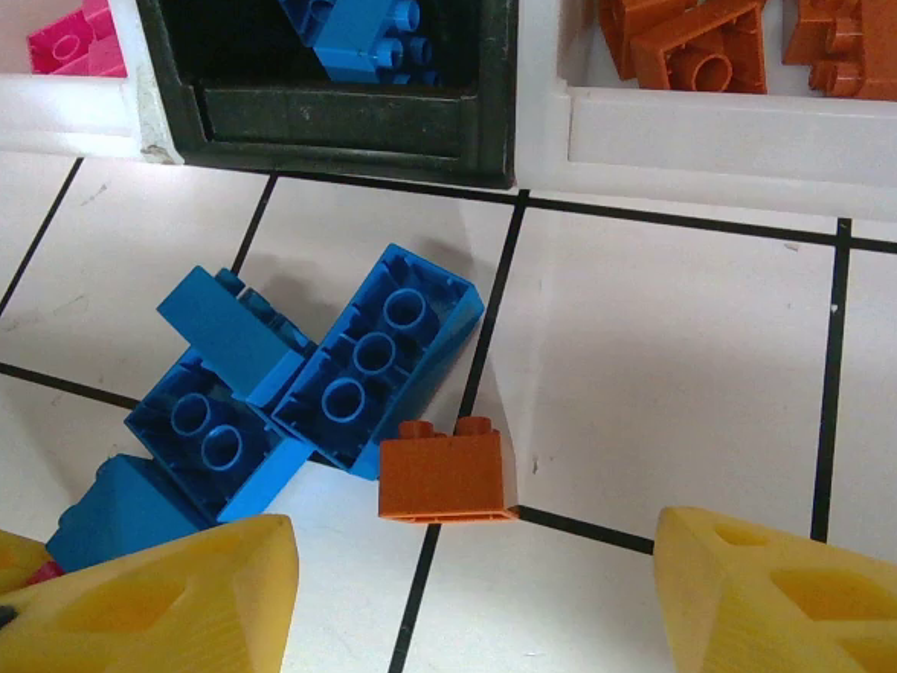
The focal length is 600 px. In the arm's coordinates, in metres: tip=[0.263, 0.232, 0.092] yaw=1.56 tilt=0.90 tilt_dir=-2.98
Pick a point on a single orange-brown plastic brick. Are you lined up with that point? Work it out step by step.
Single orange-brown plastic brick: pixel (447, 473)
Going straight down, the gripper lands at: (535, 563)
Gap right in the picture ≈ -0.017 m
Gap up in the picture ≈ 0.021 m
Picture right, in the arm's axes = (cos(yaw), sin(yaw)) = (cos(1.56), sin(1.56)) = (0.011, 1.000)
Picture up, in the arm's axes = (-sin(yaw), cos(yaw)) = (-1.000, 0.011)
Move = gap right * picture right + gap up * picture up = -0.017 * (0.011, 1.000) + 0.021 * (-1.000, 0.011) = (-0.021, -0.017) m
Target = tip + move = (0.263, 0.232) + (-0.021, -0.017) = (0.242, 0.215) m
Distance to move = sqrt((-0.021)^2 + (-0.017)^2) = 0.027 m
Lined up (within 0.02 m)? 0.027 >= 0.02, so no
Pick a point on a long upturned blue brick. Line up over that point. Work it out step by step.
Long upturned blue brick: pixel (371, 367)
Going straight down, the gripper lands at: (535, 563)
Gap right in the picture ≈ -0.044 m
Gap up in the picture ≈ 0.056 m
Picture right, in the arm's axes = (cos(yaw), sin(yaw)) = (cos(1.56), sin(1.56)) = (0.011, 1.000)
Picture up, in the arm's axes = (-sin(yaw), cos(yaw)) = (-1.000, 0.011)
Move = gap right * picture right + gap up * picture up = -0.044 * (0.011, 1.000) + 0.056 * (-1.000, 0.011) = (-0.056, -0.043) m
Target = tip + move = (0.263, 0.232) + (-0.056, -0.043) = (0.207, 0.189) m
Distance to move = sqrt((-0.056)^2 + (-0.043)^2) = 0.071 m
Lined up before the move (within 0.02 m)? 0.071 >= 0.02, so no
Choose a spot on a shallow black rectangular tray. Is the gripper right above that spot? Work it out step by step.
Shallow black rectangular tray: pixel (354, 110)
Going straight down, the gripper lands at: (535, 563)
Gap right in the picture ≈ -0.042 m
Gap up in the picture ≈ 0.129 m
Picture right, in the arm's axes = (cos(yaw), sin(yaw)) = (cos(1.56), sin(1.56)) = (0.011, 1.000)
Picture up, in the arm's axes = (-sin(yaw), cos(yaw)) = (-1.000, 0.011)
Move = gap right * picture right + gap up * picture up = -0.042 * (0.011, 1.000) + 0.129 * (-1.000, 0.011) = (-0.129, -0.041) m
Target = tip + move = (0.263, 0.232) + (-0.129, -0.041) = (0.134, 0.191) m
Distance to move = sqrt((-0.129)^2 + (-0.041)^2) = 0.135 m
Lined up (within 0.02 m)? 0.135 >= 0.02, so no
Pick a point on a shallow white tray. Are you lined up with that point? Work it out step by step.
Shallow white tray: pixel (48, 110)
Going straight down, the gripper lands at: (535, 563)
Gap right in the picture ≈ -0.165 m
Gap up in the picture ≈ 0.157 m
Picture right, in the arm's axes = (cos(yaw), sin(yaw)) = (cos(1.56), sin(1.56)) = (0.011, 1.000)
Picture up, in the arm's axes = (-sin(yaw), cos(yaw)) = (-1.000, 0.011)
Move = gap right * picture right + gap up * picture up = -0.165 * (0.011, 1.000) + 0.157 * (-1.000, 0.011) = (-0.159, -0.163) m
Target = tip + move = (0.263, 0.232) + (-0.159, -0.163) = (0.104, 0.069) m
Distance to move = sqrt((-0.159)^2 + (-0.163)^2) = 0.228 m
Lined up (within 0.02 m)? 0.228 >= 0.02, so no
